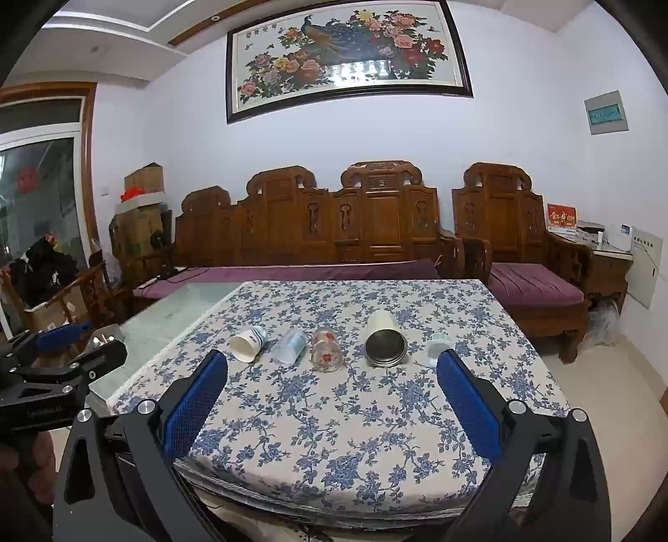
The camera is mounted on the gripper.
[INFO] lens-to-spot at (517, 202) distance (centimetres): 131
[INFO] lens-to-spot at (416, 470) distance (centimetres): 28
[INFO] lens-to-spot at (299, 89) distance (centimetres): 144
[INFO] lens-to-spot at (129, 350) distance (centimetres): 60
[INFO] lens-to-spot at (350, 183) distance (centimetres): 159
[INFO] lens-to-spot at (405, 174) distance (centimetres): 149
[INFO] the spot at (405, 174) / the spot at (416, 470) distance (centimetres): 158
